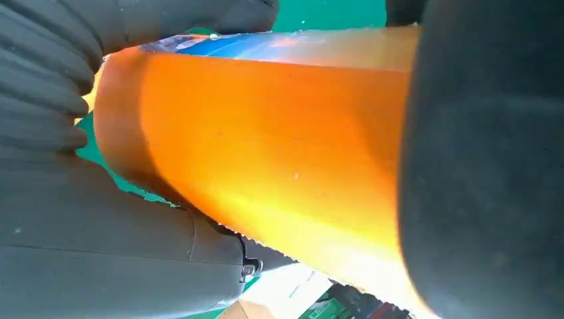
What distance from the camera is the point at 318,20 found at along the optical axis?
13.06 inches

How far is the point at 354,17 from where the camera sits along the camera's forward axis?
0.362m

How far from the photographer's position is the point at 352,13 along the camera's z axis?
0.356 m

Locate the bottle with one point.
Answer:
(265,145)
